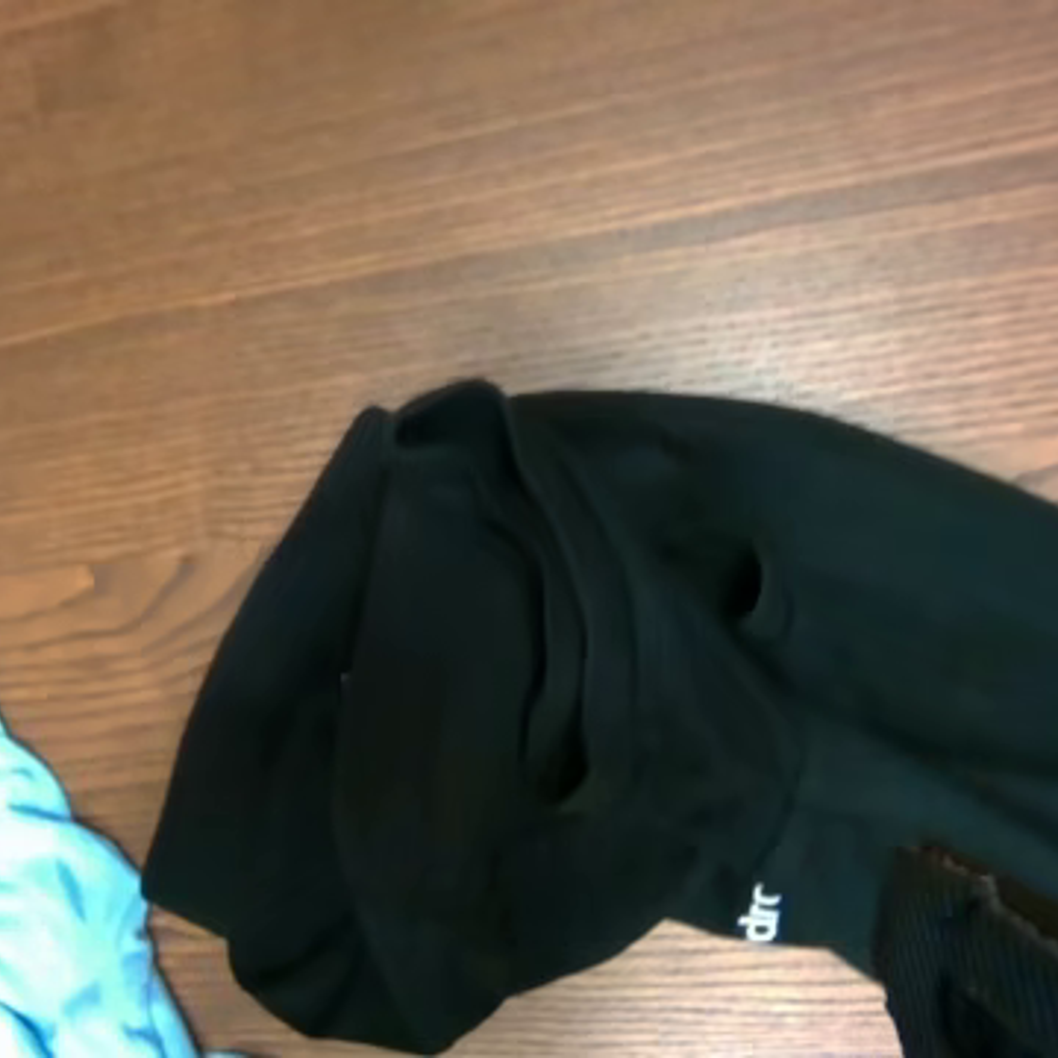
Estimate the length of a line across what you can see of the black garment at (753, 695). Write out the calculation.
Actual size ≈ 17.3 cm
Opposite edges: (753, 407), (753, 936)
Size in pixels = 936 - 407 = 529 px
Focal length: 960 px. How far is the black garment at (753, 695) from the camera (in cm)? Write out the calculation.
Depth = focal length × actual size / size in pixels = 960 × 17.3 / 529 = 31.4 cm
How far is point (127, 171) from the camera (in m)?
0.357
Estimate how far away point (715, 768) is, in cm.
30.5
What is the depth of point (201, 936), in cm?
34.7
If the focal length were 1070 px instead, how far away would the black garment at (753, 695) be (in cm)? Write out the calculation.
Depth = focal length × actual size / size in pixels = 1070 × 17.3 / 529 = 35.0 cm
